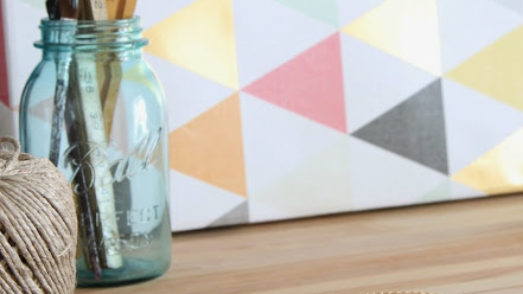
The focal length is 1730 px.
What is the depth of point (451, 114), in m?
1.323
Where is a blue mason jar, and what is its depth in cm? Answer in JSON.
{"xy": [104, 144], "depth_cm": 106.8}
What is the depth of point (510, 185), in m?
1.344
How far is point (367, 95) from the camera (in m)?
1.296
